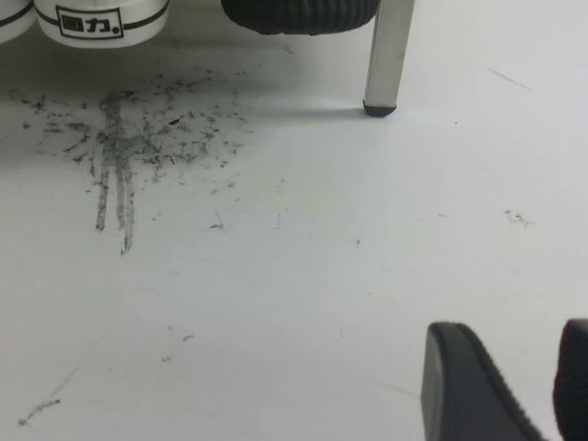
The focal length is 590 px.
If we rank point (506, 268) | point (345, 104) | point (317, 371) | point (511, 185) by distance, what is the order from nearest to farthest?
point (317, 371), point (506, 268), point (511, 185), point (345, 104)

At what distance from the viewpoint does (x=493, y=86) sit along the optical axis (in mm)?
413

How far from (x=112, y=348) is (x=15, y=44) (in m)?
0.281

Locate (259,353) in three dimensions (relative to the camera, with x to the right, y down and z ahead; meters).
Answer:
(-0.014, 0.056, 0.248)

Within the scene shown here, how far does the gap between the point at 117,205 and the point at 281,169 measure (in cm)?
9.3

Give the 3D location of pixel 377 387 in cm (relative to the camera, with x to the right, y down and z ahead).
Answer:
(3.3, 6.7, 24.0)

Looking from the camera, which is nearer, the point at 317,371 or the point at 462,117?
the point at 317,371

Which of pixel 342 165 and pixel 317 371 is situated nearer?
pixel 317 371

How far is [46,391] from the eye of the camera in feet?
0.752

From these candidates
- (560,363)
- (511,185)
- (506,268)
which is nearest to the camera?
(560,363)

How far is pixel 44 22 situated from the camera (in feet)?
0.930

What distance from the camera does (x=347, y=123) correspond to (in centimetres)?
37.4

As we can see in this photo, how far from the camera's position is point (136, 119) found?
1.196 feet

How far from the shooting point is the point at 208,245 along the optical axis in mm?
290

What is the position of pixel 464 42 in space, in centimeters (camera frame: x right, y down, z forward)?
(12.8, -13.4, 45.6)

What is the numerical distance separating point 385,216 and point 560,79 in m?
0.202

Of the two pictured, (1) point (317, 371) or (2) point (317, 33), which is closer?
(1) point (317, 371)

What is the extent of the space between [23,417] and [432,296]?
18.0 centimetres

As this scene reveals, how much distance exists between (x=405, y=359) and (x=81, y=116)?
0.799ft

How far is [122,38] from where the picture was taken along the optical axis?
0.283m

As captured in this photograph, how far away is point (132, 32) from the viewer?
28.4cm

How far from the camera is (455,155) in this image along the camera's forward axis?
0.355m

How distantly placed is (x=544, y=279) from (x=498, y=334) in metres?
0.045
